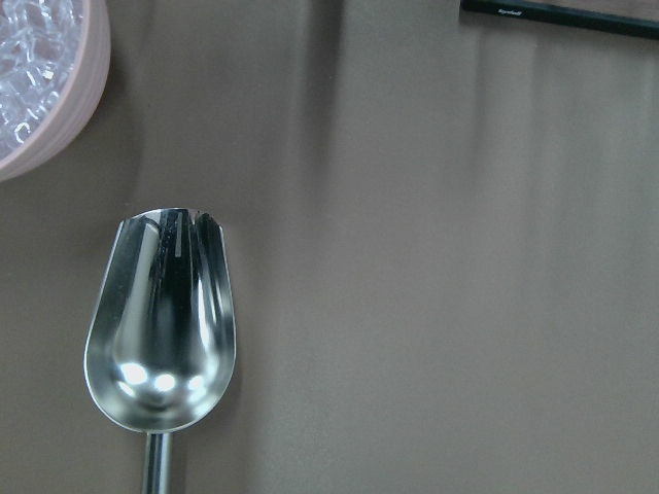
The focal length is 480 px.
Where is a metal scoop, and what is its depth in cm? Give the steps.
Location: (161, 340)
Edge pixels: (90, 332), (233, 368)
Size in pixels = √((233 - 90)² + (368 - 332)²) = 147 px
Actual size ≈ 9.6 cm
Distance from the camera = focal length · actual size / size in pixels = 480 · 9.6 / 147 = 31.3 cm
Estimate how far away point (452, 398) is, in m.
0.35
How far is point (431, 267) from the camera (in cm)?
35.0
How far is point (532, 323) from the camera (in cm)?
35.2
